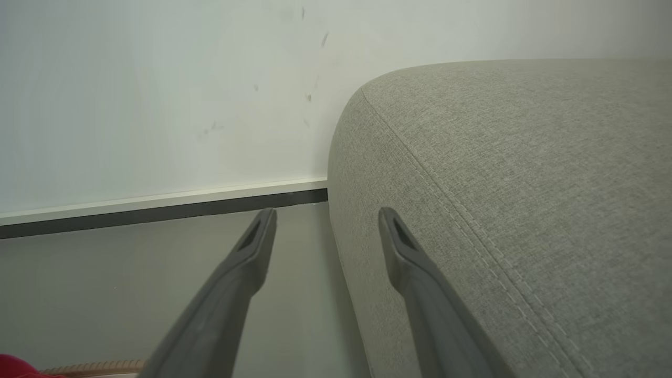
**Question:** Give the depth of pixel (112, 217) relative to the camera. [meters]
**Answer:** 0.543 meters

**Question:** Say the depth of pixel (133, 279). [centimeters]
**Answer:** 46.3 centimeters

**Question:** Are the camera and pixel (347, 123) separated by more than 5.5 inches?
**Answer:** yes

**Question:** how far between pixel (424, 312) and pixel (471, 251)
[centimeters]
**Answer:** 8.4 centimeters

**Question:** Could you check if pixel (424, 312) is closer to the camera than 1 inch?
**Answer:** no

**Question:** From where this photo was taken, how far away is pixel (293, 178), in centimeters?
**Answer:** 56.2 centimeters

